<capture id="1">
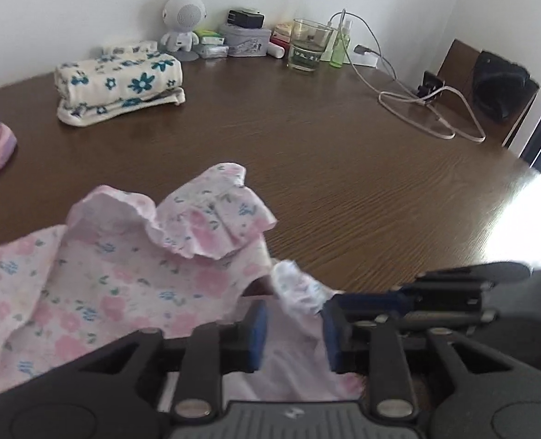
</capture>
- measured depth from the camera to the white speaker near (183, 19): 55 cm
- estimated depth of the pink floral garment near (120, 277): 23 cm
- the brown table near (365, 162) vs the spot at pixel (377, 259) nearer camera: The spot at pixel (377, 259)
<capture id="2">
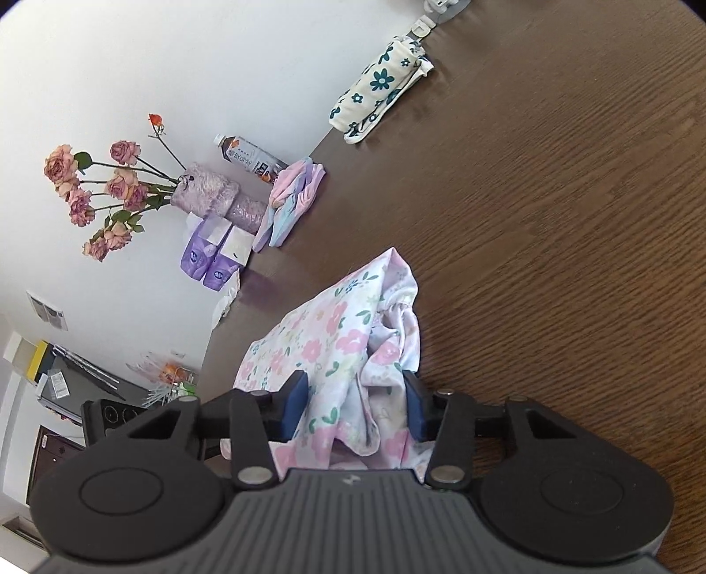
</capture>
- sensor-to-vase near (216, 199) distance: 72 cm
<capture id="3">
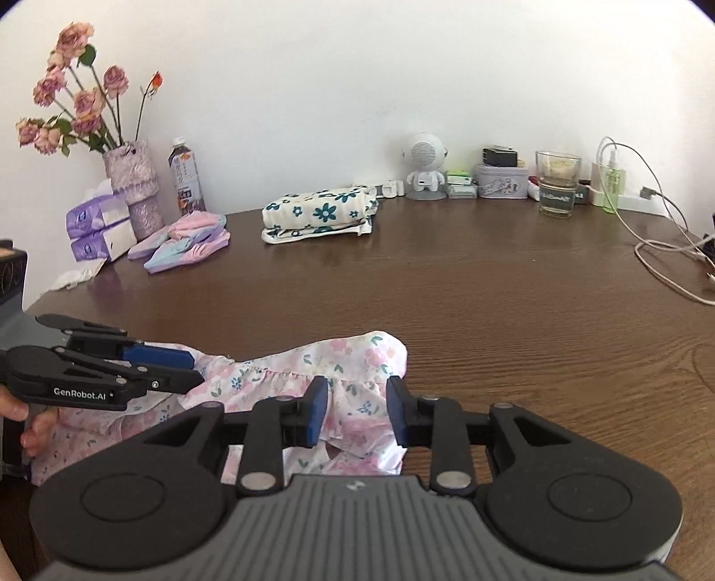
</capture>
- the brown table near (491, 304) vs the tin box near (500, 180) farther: The tin box
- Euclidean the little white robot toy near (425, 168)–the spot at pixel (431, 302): 41 cm
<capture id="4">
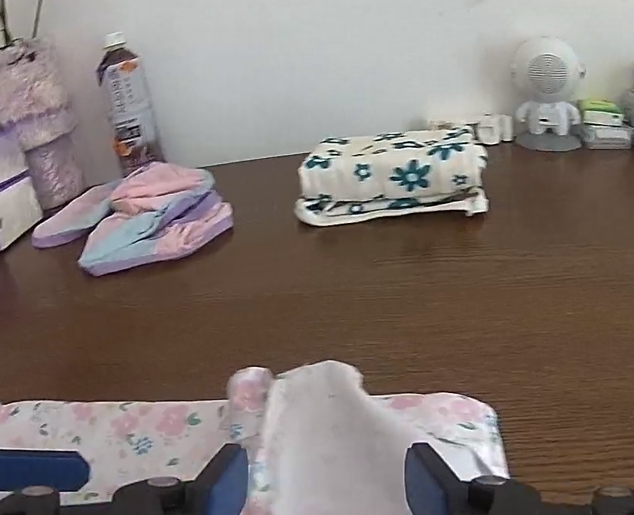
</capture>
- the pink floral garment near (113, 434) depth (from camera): 28 cm
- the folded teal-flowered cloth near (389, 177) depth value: 50 cm
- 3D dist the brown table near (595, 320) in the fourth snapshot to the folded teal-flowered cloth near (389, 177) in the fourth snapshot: 23 cm
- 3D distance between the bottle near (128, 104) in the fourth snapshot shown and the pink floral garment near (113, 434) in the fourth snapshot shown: 54 cm
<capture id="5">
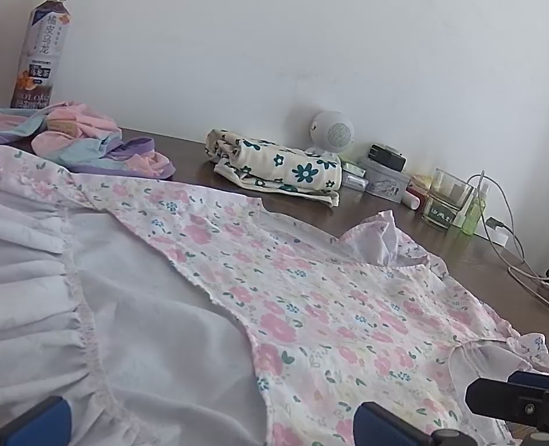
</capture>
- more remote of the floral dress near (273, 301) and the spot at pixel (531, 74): The spot at pixel (531, 74)
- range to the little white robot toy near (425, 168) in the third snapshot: 61 cm
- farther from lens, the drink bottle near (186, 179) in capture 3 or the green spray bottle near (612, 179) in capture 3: The drink bottle
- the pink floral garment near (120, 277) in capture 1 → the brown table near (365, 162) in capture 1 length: 33 cm
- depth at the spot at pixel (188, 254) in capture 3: 48 cm
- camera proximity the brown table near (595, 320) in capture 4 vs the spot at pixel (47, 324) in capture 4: The brown table near (595, 320) in capture 4
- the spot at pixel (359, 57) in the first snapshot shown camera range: 84 cm
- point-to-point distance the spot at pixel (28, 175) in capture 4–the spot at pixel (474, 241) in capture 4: 56 cm
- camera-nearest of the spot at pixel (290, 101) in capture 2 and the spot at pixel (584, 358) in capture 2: The spot at pixel (584, 358) in capture 2
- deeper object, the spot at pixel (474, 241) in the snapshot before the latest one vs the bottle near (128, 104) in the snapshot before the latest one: The bottle near (128, 104) in the snapshot before the latest one
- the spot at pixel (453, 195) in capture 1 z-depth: 42 cm
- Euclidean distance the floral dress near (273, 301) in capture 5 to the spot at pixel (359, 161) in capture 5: 68 cm
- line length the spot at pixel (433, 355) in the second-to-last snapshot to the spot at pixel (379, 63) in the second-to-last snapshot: 49 cm
